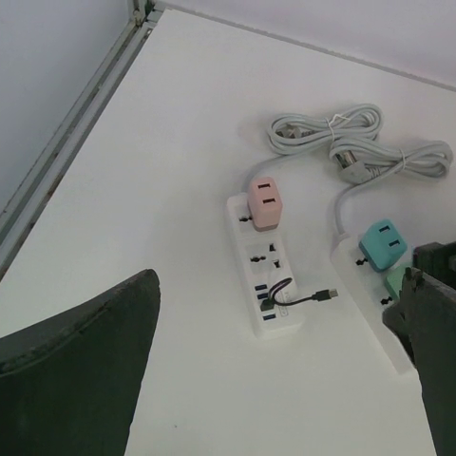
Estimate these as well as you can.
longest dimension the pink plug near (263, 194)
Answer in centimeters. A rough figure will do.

around 5 centimetres

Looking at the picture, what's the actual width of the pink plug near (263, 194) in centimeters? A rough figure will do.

around 3 centimetres

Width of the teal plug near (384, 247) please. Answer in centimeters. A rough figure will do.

around 4 centimetres

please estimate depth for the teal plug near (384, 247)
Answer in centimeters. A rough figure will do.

around 41 centimetres

